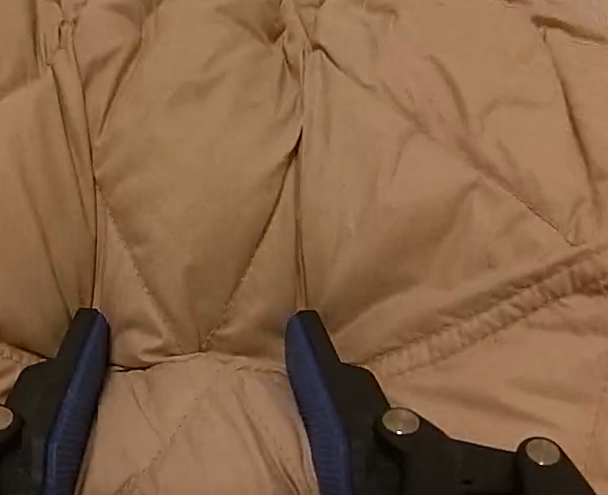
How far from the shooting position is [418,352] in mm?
110

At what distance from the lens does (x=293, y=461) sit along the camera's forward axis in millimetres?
85

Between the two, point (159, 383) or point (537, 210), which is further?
point (537, 210)

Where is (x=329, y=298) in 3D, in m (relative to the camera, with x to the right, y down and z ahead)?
(0.006, 0.012, 0.116)

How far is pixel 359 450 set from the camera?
73mm

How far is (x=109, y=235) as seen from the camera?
0.116 meters

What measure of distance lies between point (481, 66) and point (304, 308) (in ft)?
0.328

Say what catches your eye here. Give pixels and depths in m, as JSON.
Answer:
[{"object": "tan quilted coat", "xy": [189, 142], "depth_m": 0.121}]

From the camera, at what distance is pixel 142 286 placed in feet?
0.366

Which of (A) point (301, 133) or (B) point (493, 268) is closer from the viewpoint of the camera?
(B) point (493, 268)

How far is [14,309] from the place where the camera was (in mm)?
99

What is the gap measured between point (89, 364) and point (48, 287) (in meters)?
0.029

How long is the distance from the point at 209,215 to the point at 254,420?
1.99 inches

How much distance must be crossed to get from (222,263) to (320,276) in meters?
0.023

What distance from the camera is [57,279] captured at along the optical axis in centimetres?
10.7

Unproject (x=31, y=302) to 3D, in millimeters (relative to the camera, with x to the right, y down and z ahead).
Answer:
(-62, 14, 101)

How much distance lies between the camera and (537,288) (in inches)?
4.36
